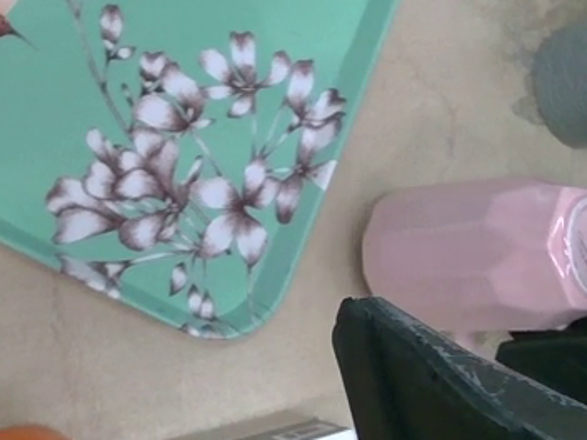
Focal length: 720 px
Depth of point (75, 155) from the viewer? Roughly is fine. Write numbers in words.
Thirty-five centimetres
camera to point (537, 89) distance pls
Roughly is fine. Write numbers in words.
Fifty-four centimetres
distance camera point (474, 394)
Roughly is fine. Write numbers in words.
Ten centimetres
Point (237, 352) and point (537, 89): distance? Roughly is fine. Write numbers in words.
Thirty centimetres
What's the depth to point (237, 352)? Roughly is fine. Write numbers in words.
Forty centimetres
Point (75, 155) is how far from point (77, 265)? Roughly is fine. Write numbers in words.
Six centimetres
Kindly provide the distance between point (474, 394) and point (397, 10). Roughly is fine. Write numbers in words.
Forty-one centimetres
